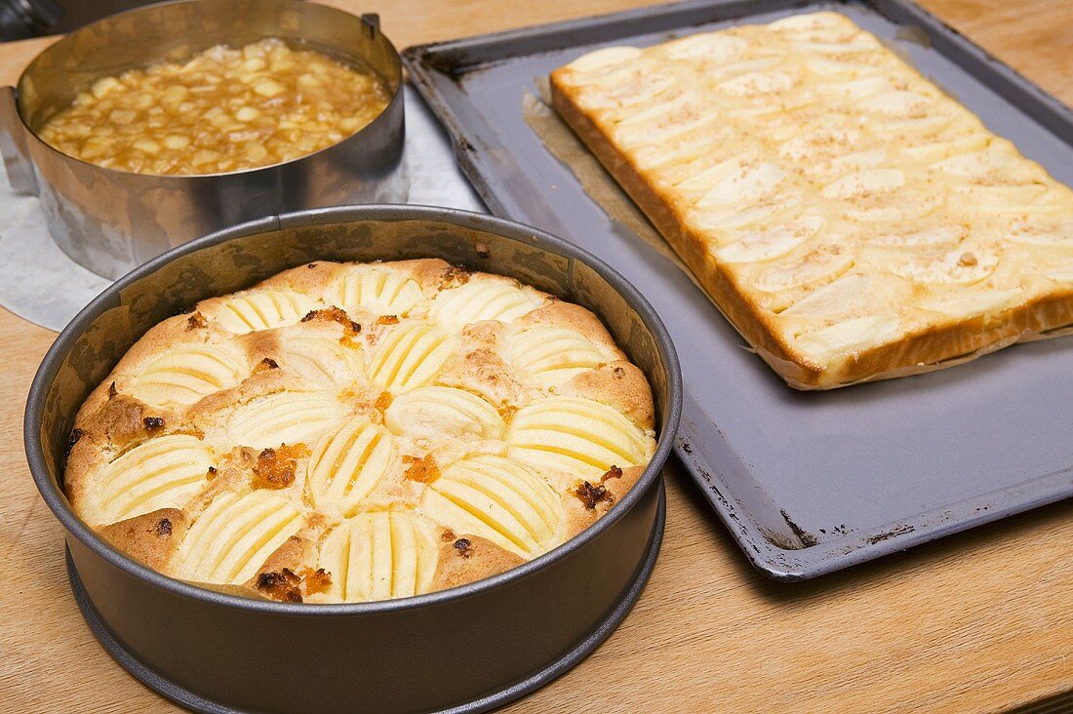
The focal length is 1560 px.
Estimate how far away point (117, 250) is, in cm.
84.0
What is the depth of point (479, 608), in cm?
58.4
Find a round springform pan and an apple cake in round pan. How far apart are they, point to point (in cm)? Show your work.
Round springform pan: at (363, 635), depth ≈ 57.7 cm
Apple cake in round pan: at (361, 435), depth ≈ 66.2 cm
Difference in the image plane ≈ 7.1 cm
Depth difference = 66.2 - 57.7 = 8.5 cm
Total distance = √(difference in the image plane² + depth difference²) = √(7.1² + 8.5²) = 11.1 cm
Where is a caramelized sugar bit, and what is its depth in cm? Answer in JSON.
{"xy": [293, 583], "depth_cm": 60.3}
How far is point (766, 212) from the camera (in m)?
0.868
